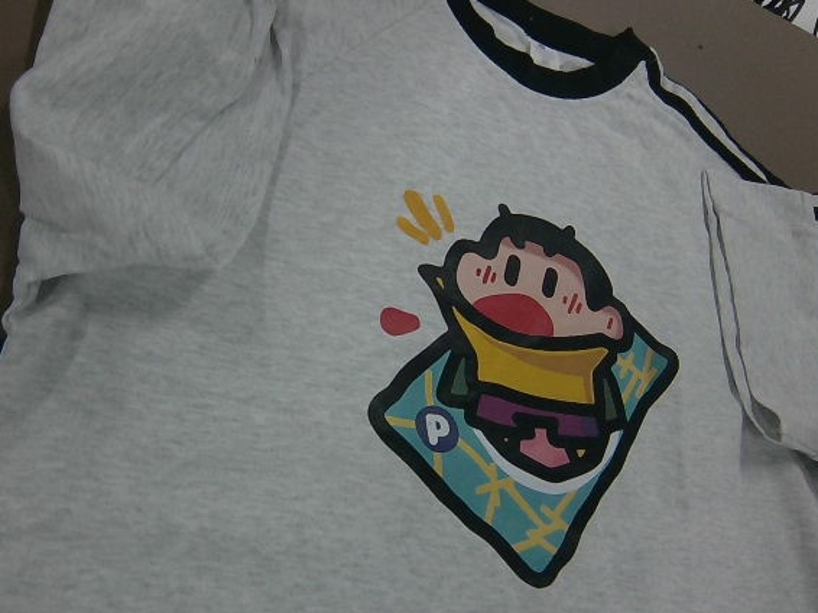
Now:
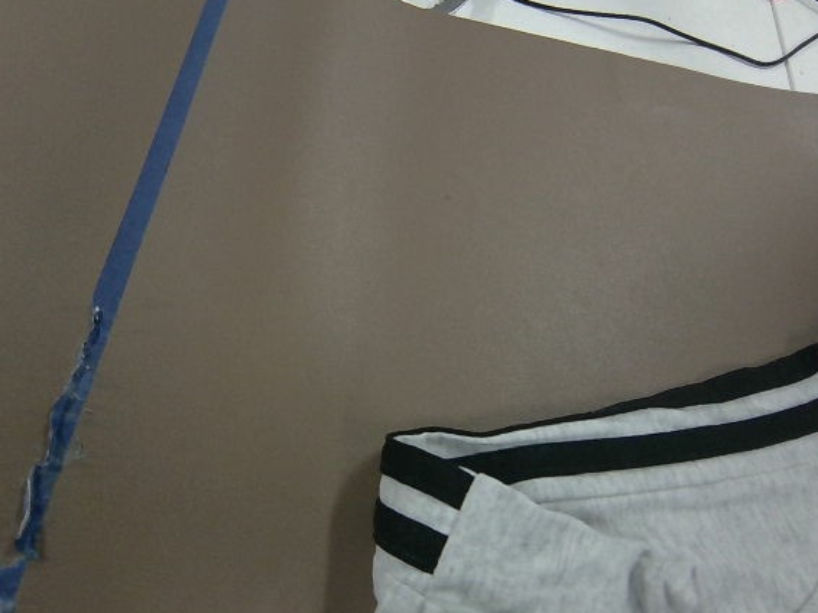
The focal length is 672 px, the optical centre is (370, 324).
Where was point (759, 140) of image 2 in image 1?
out of view
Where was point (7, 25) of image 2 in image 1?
out of view
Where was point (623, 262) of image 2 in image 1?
out of view
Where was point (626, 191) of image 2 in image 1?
out of view
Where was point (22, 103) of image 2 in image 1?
out of view
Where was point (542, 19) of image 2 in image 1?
out of view
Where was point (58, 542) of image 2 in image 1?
out of view
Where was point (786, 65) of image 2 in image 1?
out of view
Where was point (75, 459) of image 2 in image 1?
out of view
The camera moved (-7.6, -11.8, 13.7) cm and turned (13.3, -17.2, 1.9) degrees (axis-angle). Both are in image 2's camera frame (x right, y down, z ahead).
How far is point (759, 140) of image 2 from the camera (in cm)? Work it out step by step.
In image 1: out of view, so can't triangulate
Depth by eye ≈ 33.7 cm
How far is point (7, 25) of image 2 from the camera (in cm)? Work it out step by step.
In image 1: out of view, so can't triangulate
Depth by eye ≈ 29.7 cm
